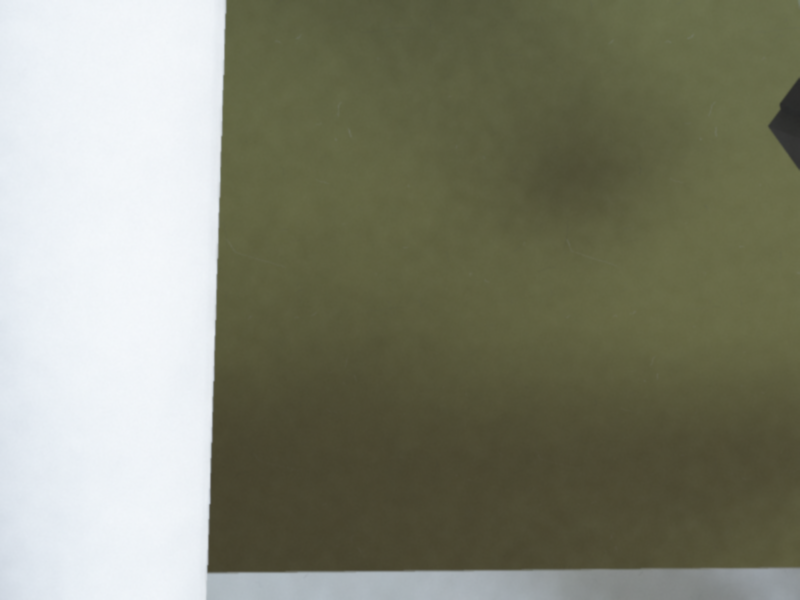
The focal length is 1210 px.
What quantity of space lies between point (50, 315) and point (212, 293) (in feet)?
0.177

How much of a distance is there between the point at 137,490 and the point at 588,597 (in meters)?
0.407

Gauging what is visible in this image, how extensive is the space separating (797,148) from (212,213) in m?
0.329

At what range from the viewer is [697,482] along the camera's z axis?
1.056 meters

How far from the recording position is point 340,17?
724 mm

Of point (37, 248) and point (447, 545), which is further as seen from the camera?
point (447, 545)

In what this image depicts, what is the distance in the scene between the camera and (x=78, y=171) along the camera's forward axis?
0.224 meters

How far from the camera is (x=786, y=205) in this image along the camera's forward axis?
2.737ft

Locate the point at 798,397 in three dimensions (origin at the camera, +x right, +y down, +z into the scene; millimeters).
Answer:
(323, 79, 978)

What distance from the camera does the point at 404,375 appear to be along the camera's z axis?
0.951 meters

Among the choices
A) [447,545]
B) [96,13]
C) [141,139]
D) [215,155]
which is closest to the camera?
[96,13]

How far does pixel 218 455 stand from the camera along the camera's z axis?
3.341 feet

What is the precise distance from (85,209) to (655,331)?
73.7 cm

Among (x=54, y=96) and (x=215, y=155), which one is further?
(x=215, y=155)

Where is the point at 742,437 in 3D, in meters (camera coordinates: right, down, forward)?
(0.288, 0.115, 1.013)

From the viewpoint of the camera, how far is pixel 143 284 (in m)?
0.251

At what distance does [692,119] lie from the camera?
2.564 feet

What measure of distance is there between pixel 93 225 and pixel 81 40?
0.040 m

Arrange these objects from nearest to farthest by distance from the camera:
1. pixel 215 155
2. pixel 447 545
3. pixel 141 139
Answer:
pixel 141 139
pixel 215 155
pixel 447 545

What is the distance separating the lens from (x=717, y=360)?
945mm

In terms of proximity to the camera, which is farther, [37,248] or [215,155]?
[215,155]

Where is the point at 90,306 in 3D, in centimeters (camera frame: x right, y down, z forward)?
(-6.3, 0.1, 24.6)

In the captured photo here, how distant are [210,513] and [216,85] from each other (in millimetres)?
869
